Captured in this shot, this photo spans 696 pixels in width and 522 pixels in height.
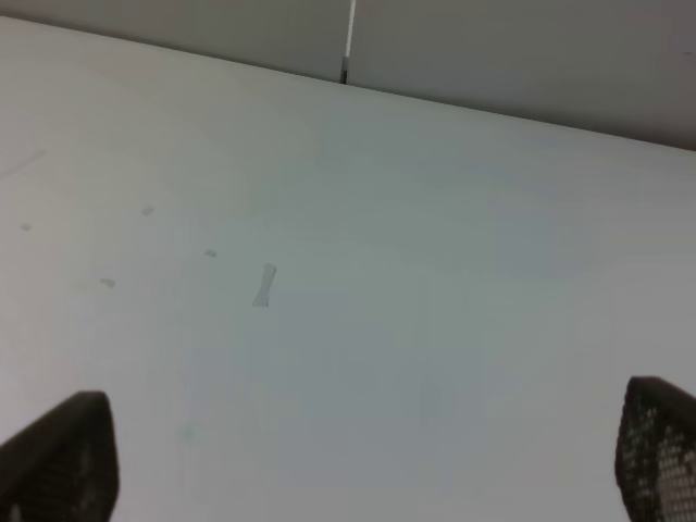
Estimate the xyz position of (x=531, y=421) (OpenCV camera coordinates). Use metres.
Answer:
(0.118, 0.103, 0.436)

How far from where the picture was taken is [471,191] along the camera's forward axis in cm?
58.8

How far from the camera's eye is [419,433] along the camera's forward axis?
419 millimetres

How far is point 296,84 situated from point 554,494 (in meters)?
0.452

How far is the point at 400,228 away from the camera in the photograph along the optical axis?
0.543 m

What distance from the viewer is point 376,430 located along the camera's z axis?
0.417 metres

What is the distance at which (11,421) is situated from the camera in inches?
15.33

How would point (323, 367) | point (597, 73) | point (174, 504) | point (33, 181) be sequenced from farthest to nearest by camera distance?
1. point (597, 73)
2. point (33, 181)
3. point (323, 367)
4. point (174, 504)

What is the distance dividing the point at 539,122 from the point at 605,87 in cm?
7.0

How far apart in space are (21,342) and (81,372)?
4.6 centimetres

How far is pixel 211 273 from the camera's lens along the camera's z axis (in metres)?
0.483

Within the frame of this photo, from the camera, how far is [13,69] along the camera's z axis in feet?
2.039

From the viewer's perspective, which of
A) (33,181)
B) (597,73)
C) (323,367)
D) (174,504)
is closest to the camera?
(174,504)

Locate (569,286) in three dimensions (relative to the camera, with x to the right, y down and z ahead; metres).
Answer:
(0.173, 0.018, 0.524)

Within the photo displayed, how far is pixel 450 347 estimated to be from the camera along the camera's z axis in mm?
468

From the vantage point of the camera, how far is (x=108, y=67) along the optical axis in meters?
0.643

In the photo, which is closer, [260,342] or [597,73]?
[260,342]

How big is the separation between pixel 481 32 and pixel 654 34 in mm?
157

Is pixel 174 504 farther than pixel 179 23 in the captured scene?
No

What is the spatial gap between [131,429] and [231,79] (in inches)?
15.08

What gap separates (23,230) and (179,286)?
0.125m

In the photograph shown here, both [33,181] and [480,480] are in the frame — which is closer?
[480,480]

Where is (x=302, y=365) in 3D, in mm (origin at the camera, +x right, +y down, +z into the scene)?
(-31, 68, 441)
